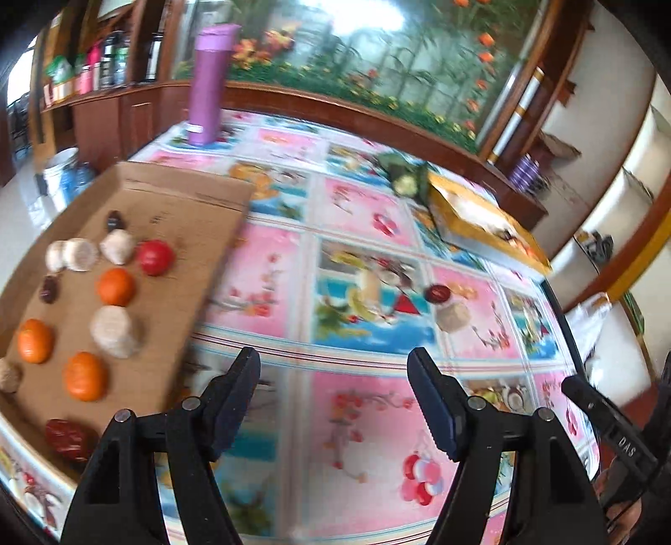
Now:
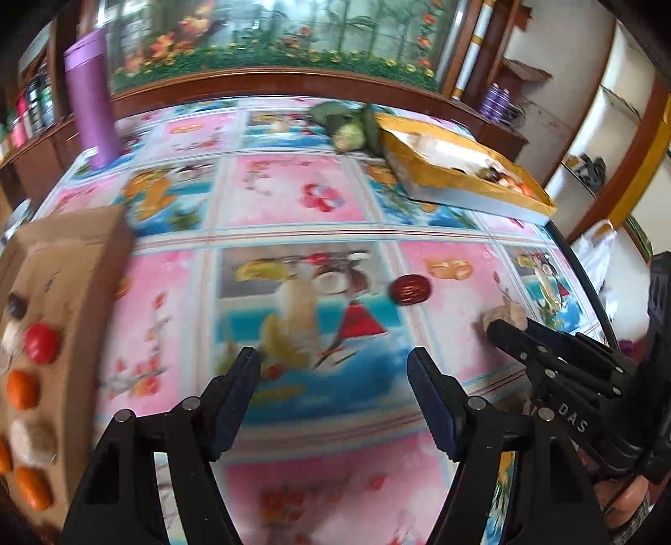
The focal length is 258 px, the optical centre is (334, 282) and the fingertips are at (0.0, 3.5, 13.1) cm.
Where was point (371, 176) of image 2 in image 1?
[417, 219]
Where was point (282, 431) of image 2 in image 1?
[356, 355]
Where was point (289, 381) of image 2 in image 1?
[362, 326]
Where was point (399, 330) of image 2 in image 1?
[427, 316]
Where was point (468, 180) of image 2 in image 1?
[485, 235]
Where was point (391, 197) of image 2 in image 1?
[429, 236]
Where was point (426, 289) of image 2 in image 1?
[446, 297]
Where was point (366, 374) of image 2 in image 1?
[407, 334]
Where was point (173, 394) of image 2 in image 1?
[284, 319]
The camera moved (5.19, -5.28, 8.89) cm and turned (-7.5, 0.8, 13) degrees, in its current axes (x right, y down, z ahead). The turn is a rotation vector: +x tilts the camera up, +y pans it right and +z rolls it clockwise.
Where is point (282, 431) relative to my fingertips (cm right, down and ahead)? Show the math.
Same point in image 1: (356, 355)
Lens distortion: too large to triangulate
Depth: about 12.1 cm
Right of the camera: about -2.8 cm
Down from the camera: about 8.0 cm
From the fingertips = (right, down, depth) - fingertips = (-2.8, 8.0, 12.1) - (0.0, 3.5, 13.1) = (-2.8, 4.5, -1.0) cm
Would closing now pinch that exact spot? no
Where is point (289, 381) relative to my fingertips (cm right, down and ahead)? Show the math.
Same point in image 1: (362, 326)
Lens distortion: small
Corrected for the turn = (362, 326) rotated by (7.5, -0.8, -13) degrees = (363, 285)
Shift in y = 285 - 381 = -96 px
Pixels from centre = 285 - 282 = 3 px
Depth = (focal length * move down - pixels from centre * move ahead) / shift = (258 * (-5.28) - 3 * 8.89) / (-96) = (-1362.24 - 26.67) / (-96) = -1388.91 / (-96) = 14.5 cm
Right of the camera: about -2.6 cm
Down from the camera: about 5.9 cm
From the fingertips = (right, down, depth) - fingertips = (-2.6, 5.9, 14.5) - (0.0, 3.5, 13.1) = (-2.6, 2.4, 1.4) cm
Would closing now pinch that exact spot? no
